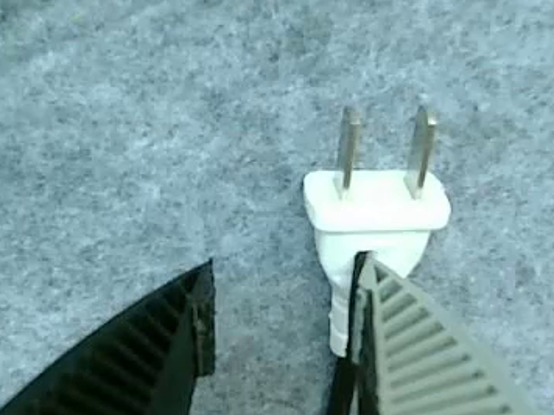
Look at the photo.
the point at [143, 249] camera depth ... 5.0 inches.
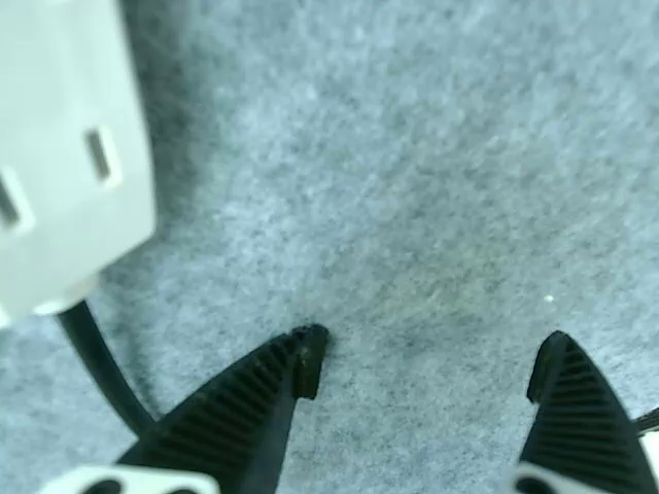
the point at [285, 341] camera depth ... 4.0 inches.
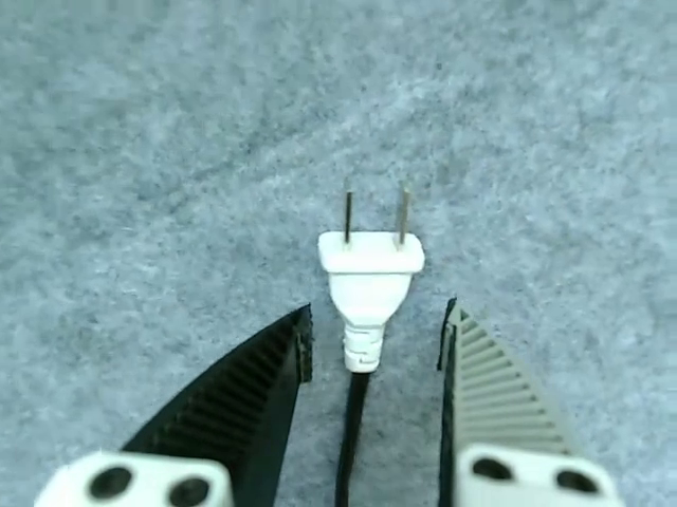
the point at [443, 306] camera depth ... 5.0 inches.
